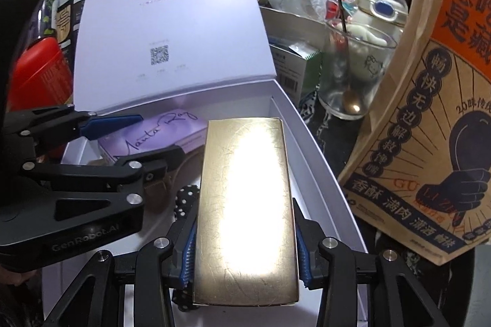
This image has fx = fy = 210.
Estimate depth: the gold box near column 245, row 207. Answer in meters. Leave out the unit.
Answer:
0.092
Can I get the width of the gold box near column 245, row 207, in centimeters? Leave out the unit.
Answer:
4.3
